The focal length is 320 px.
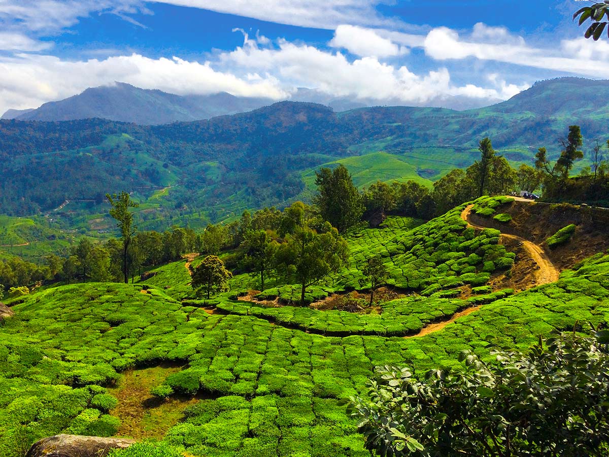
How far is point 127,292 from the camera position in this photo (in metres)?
41.9

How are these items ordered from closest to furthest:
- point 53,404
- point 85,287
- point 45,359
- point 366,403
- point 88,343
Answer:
point 366,403, point 53,404, point 45,359, point 88,343, point 85,287

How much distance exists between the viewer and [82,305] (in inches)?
1443

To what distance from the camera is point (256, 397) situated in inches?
829

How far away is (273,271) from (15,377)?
2210 inches

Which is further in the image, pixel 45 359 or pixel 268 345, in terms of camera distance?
pixel 268 345

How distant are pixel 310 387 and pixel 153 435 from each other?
987 centimetres

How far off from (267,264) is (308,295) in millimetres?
9729

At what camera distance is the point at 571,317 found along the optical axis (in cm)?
2705

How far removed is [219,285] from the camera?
179ft

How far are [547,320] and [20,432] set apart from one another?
120 feet

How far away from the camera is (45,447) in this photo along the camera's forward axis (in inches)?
503

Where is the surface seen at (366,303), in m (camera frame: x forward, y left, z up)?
(49.62, -9.50, -11.44)

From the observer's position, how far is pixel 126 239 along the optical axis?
60.6 meters

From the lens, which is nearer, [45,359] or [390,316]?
[45,359]

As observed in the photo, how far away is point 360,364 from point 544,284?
2686 centimetres

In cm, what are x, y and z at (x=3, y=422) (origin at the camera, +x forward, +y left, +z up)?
(1655, 1534, -989)

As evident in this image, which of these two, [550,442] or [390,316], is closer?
[550,442]

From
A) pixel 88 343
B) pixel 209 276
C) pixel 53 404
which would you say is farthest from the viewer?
pixel 209 276

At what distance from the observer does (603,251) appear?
40750 mm

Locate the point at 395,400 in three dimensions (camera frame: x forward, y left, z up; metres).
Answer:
(6.65, -1.86, -3.52)

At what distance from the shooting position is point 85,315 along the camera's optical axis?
34094 mm

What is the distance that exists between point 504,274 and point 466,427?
1805 inches
